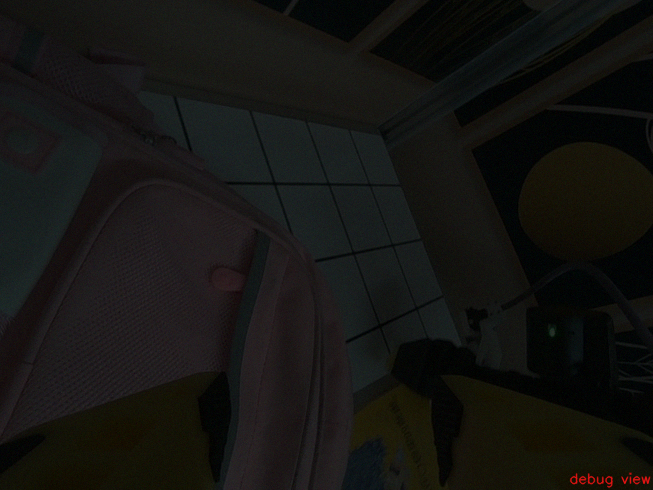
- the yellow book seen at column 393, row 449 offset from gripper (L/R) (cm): right: 7.2
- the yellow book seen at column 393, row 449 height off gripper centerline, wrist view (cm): down: 32.1
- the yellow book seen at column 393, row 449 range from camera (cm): 43.9
